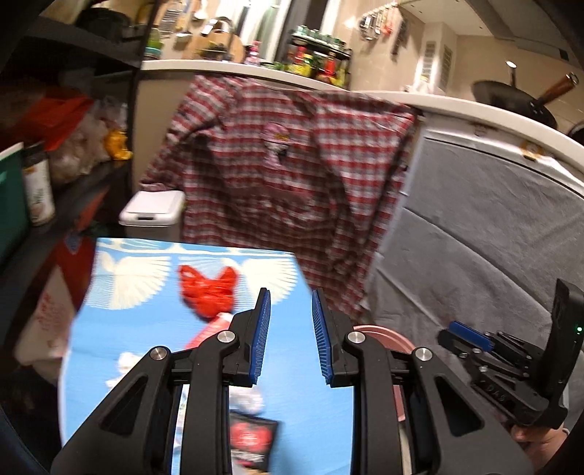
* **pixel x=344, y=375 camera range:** 6.4 cm
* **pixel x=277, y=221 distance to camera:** 78.3 cm
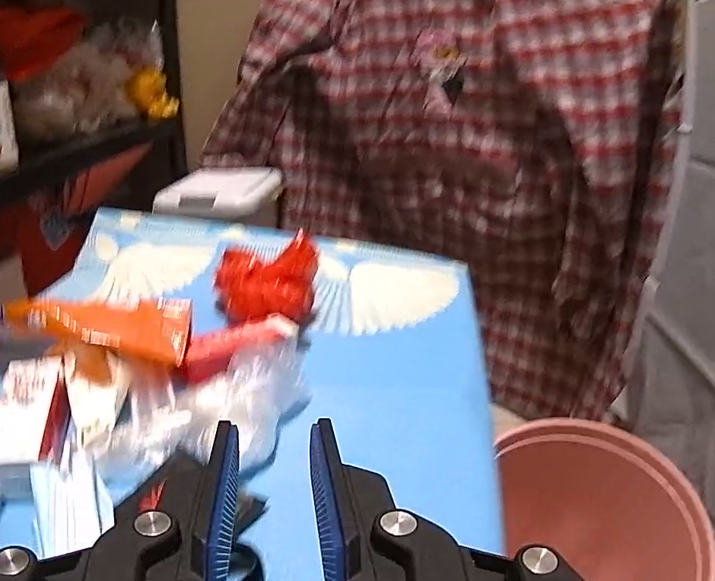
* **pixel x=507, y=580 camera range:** 6.5 cm
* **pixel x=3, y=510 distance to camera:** 20.6 cm
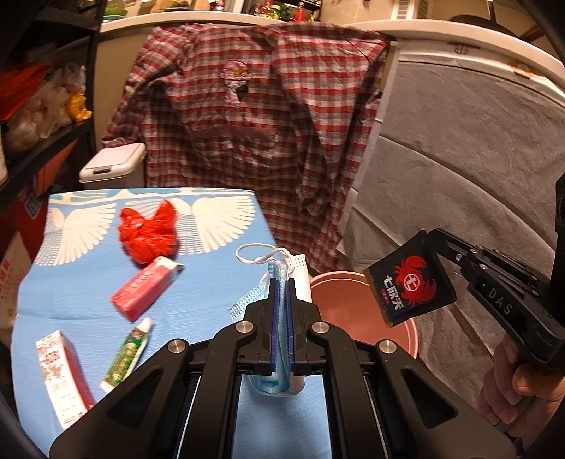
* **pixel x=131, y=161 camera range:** 49.3 cm
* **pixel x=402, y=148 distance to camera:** 37.8 cm
